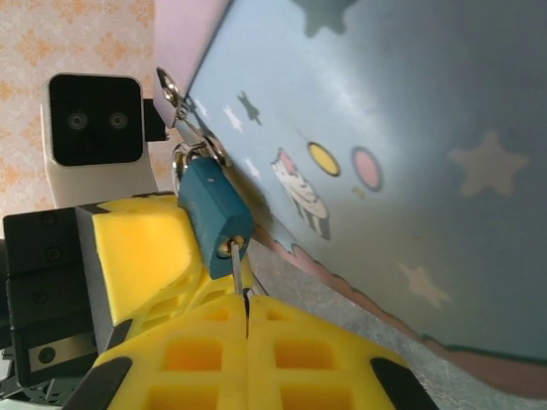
Longest visible extent of the padlock near x=220, y=216?
2.9 cm, roughly.

